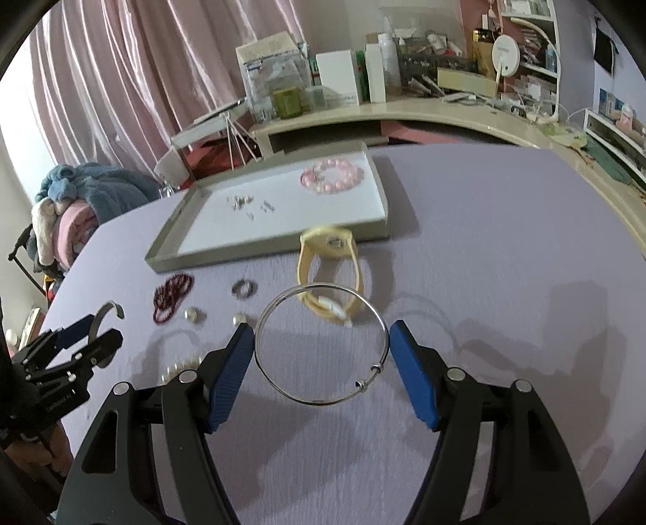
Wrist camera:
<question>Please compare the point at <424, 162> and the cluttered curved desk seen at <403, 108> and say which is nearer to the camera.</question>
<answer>The point at <424, 162></answer>
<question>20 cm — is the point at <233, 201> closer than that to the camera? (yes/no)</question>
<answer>No</answer>
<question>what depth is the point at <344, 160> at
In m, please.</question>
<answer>0.343 m</answer>
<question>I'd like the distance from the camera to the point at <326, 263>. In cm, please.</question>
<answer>22.9 cm</answer>
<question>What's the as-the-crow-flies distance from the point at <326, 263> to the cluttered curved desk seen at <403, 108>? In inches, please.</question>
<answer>23.3 in</answer>
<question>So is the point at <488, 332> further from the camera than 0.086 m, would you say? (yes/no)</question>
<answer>Yes</answer>
